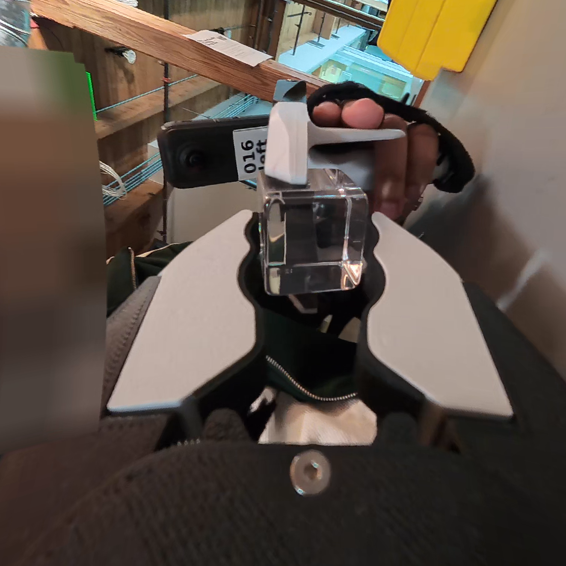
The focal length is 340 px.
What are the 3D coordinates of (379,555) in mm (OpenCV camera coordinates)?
(13, 33, 48)

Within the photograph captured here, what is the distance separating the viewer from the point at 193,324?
0.083 m

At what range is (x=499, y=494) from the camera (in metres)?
0.051

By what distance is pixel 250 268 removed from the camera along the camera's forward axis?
10.3cm

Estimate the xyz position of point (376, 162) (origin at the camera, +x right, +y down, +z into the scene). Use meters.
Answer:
(0.053, -0.069, 0.181)

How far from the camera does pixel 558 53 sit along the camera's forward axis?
0.495ft

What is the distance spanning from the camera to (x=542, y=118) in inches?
5.78

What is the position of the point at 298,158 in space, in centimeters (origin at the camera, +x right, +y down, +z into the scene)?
(0.6, -4.4, 11.2)

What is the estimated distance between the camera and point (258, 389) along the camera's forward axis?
3.26 inches

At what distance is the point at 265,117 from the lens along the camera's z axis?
0.234 metres

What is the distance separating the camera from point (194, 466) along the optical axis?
0.187ft

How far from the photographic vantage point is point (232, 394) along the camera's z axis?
0.076 meters

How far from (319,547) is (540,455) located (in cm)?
3.9
